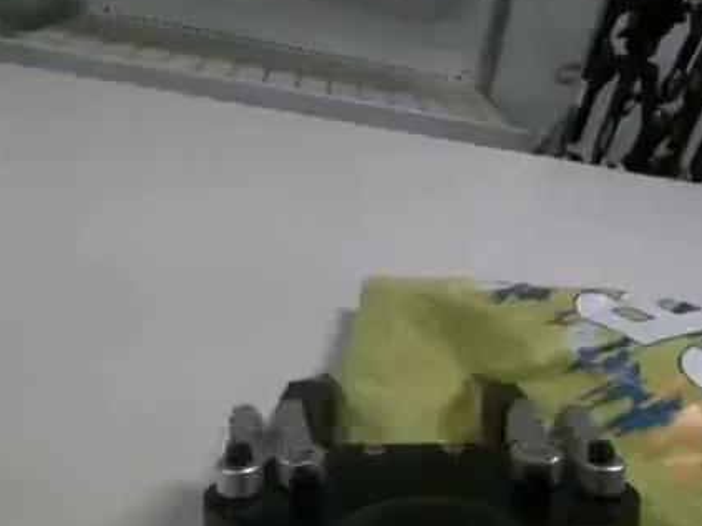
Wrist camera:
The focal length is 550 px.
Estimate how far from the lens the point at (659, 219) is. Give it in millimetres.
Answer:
Looks like 521mm.
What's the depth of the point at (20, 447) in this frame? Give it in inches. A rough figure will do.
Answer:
It's about 7in away.
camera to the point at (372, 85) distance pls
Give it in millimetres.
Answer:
Around 1090mm.
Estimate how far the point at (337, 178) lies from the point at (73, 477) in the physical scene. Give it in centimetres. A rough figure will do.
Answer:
~32cm
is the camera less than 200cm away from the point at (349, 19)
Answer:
Yes.
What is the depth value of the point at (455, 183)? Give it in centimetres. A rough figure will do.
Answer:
I'd estimate 50cm.
